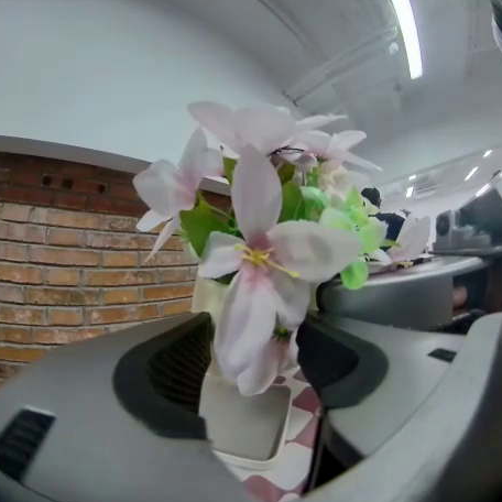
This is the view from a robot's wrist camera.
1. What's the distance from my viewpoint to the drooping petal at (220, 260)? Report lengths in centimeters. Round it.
9cm
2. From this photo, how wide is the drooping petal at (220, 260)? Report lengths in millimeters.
20mm
